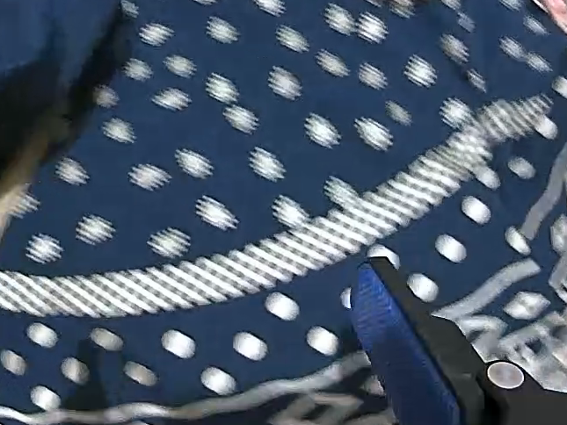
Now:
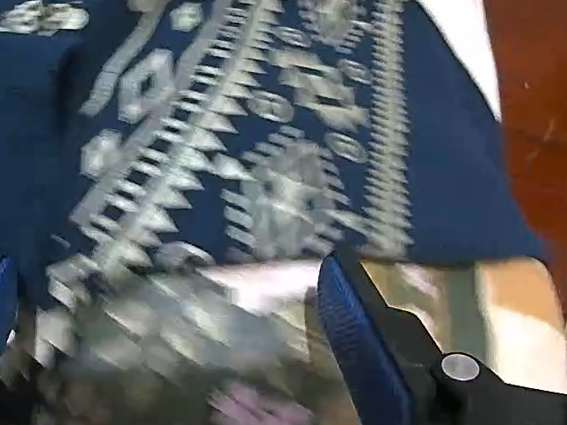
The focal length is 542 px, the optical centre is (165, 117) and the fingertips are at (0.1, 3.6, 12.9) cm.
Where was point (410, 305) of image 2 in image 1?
out of view
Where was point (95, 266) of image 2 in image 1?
[562, 320]
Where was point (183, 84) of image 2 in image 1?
out of view
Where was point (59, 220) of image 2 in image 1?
[543, 283]
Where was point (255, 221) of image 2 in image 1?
out of view
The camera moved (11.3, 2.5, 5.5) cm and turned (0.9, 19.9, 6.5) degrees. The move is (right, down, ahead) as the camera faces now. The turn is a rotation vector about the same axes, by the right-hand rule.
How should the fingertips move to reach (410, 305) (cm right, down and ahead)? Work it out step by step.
Match in image 1: out of view, so can't triangulate
Depth by eye ≈ 14.6 cm
Right of the camera ≈ 7.5 cm
Down from the camera ≈ 5.7 cm
From the fingertips = (right, down, depth) − fingertips = (7.5, 5.7, 14.6) − (0.1, 3.6, 12.9) = (7.4, 2.1, 1.7) cm
Would the fingertips close on that exact spot? no
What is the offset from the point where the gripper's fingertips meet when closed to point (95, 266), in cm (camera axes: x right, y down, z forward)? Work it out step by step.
Match in image 1: (562, 320)
Lens distortion: too large to triangulate
Depth by eye ≈ 13.5 cm
Right of the camera = (x − centre x) × depth / focal length = (95 − 165) × 13.5 / 542 = -1.7 cm
Down from the camera = (y − centre y) × depth / focal length = (266 − 117) × 13.5 / 542 = 3.7 cm
From the fingertips = (right, down, depth) − fingertips = (-1.7, 3.7, 13.5) − (0.1, 3.6, 12.9) = (-1.8, 0.1, 0.6) cm
Would the fingertips close on that exact spot? maybe
